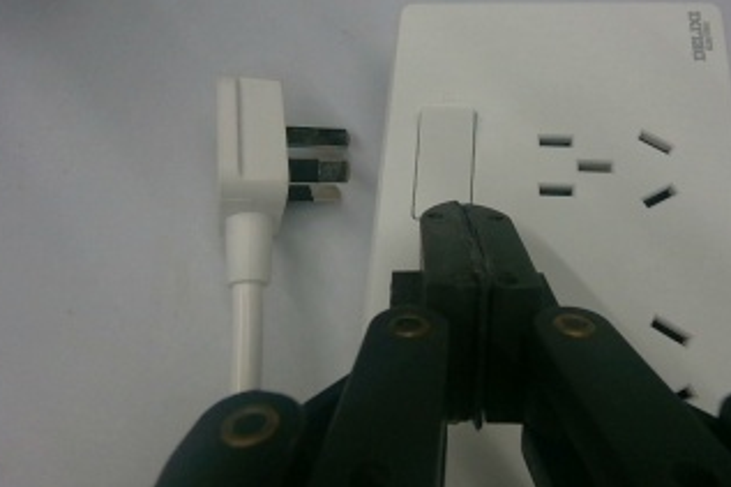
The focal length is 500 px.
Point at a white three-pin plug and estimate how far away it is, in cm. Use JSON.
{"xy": [257, 153], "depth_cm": 11.8}
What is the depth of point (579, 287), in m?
0.108
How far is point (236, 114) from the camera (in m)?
0.119
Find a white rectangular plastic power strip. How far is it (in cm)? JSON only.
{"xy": [607, 65], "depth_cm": 12.5}
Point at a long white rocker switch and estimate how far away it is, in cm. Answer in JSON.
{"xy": [446, 160], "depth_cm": 12.0}
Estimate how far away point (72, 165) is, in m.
0.161
